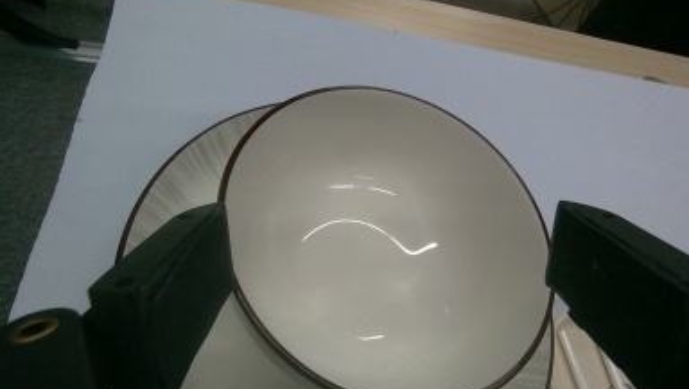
- deeper object, the white bowl at <384, 242> vs the ribbed saucer at <173, 192>: The white bowl.
- pixel <532, 56> to pixel <596, 196> depth separation: 128 millimeters.
- the ribbed saucer at <173, 192>–the white bowl at <384, 242> distance: 104 millimeters.
- closer to viewer pixel <607, 298> vs pixel <510, 337>: Pixel <607, 298>.
- distance from camera to pixel <216, 74>: 243 millimeters.
